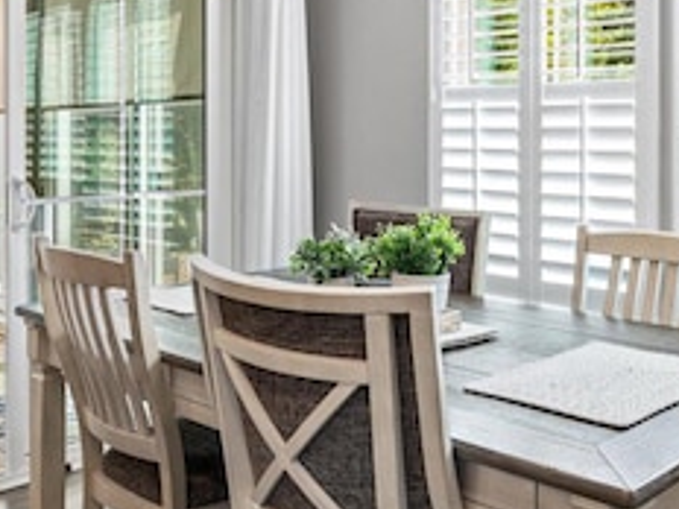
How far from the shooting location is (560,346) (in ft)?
7.12

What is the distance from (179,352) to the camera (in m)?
2.12

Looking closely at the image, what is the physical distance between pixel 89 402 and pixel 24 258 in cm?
126

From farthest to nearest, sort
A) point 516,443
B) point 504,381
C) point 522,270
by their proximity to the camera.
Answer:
point 522,270 → point 504,381 → point 516,443

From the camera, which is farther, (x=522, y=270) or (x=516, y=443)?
(x=522, y=270)

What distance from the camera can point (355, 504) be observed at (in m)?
1.55

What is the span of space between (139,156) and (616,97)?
6.24 ft

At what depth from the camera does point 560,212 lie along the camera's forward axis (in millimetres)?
3183

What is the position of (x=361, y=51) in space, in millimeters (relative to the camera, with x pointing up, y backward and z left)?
(871, -3852, -95)

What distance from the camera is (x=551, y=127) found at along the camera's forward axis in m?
3.16

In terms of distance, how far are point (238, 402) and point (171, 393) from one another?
46cm

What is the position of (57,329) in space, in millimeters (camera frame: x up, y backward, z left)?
(-167, -2300, 675)

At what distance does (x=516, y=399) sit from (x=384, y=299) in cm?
48

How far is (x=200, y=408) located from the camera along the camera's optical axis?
2079 millimetres

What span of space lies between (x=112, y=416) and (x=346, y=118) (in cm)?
204

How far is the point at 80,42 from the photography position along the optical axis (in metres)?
3.48

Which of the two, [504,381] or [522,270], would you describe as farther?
[522,270]

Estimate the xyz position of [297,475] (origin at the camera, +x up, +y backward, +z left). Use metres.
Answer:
(-0.35, -1.60, 0.07)

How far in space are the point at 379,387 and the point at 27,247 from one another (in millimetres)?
2329

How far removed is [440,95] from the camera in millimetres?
3541

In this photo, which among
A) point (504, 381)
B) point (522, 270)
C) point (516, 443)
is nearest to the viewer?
point (516, 443)

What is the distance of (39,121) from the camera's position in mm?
3399
